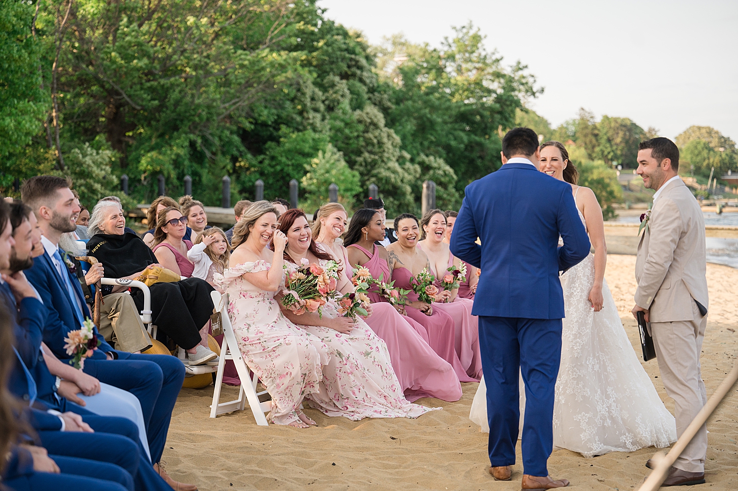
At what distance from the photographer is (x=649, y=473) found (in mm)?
3895

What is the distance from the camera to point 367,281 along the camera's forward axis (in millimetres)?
5891

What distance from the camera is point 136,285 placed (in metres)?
5.35

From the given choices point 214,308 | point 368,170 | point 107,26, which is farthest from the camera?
point 368,170

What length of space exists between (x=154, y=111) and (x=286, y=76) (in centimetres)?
440

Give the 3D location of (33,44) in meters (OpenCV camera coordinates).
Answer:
(-7.43, -4.45, 13.75)

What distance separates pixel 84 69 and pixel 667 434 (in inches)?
727

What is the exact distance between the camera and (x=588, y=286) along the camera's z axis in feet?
14.3

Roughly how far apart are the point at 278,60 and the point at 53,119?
717 cm

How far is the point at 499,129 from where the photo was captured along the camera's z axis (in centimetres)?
3284

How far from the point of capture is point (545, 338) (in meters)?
3.67

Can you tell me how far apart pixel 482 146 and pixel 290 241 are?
25.3 metres

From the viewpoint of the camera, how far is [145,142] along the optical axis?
2088 cm

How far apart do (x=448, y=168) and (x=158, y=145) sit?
11772 millimetres

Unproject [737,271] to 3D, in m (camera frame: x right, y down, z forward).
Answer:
(10.45, 0.75, 17.64)

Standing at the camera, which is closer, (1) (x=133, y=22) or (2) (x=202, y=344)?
(2) (x=202, y=344)

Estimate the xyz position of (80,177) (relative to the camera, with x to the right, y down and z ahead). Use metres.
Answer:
(-7.85, -1.86, 16.94)

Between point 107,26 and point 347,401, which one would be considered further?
point 107,26

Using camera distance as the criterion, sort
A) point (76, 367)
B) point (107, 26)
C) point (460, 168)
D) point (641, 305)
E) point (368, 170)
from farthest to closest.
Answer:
1. point (460, 168)
2. point (368, 170)
3. point (107, 26)
4. point (641, 305)
5. point (76, 367)

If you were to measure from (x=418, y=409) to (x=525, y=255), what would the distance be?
2.41 metres

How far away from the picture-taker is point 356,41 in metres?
27.2

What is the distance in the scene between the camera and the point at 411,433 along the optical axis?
4949mm

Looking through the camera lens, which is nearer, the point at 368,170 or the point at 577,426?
the point at 577,426
